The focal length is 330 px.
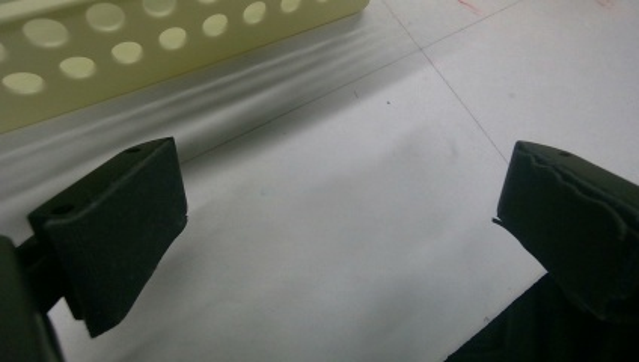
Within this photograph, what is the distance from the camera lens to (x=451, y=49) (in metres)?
0.158

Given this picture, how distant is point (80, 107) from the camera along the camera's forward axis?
12.0cm

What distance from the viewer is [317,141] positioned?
133mm

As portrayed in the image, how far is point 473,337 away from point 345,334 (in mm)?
48

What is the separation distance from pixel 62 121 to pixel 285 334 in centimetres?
11.1

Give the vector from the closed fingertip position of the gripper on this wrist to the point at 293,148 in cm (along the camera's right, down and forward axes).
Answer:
(-1.5, -0.8, 2.2)

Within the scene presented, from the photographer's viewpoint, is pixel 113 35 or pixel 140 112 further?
pixel 140 112

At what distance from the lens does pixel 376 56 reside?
0.150m

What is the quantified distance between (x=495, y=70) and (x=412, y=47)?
4.3 centimetres

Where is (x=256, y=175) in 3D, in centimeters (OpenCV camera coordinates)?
(-2.4, -0.2, 12.4)

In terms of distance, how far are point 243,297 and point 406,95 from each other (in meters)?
0.107

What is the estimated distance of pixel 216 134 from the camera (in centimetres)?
12.7

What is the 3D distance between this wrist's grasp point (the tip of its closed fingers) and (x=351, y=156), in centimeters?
2.7

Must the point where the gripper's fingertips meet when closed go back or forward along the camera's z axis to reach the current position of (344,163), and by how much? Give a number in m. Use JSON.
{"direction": "forward", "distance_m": 0.024}

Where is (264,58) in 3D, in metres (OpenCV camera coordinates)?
(-0.024, -0.053, 0.140)

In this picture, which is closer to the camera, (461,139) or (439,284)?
(439,284)

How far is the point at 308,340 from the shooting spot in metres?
0.110

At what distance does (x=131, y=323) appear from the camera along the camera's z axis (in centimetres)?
10.3

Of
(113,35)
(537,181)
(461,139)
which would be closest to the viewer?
(537,181)

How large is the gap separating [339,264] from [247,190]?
4.3 centimetres

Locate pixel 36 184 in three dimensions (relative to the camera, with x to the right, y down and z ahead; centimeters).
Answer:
(-9.7, 0.1, 11.1)

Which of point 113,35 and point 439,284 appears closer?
point 113,35

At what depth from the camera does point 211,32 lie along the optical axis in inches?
4.65

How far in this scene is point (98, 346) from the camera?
10.0cm

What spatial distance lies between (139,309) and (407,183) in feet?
0.349

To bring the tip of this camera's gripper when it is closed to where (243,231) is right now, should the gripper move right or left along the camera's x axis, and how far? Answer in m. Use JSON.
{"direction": "left", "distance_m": 0.032}

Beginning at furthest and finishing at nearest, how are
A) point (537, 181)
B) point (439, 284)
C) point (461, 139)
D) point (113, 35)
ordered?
point (461, 139), point (439, 284), point (113, 35), point (537, 181)
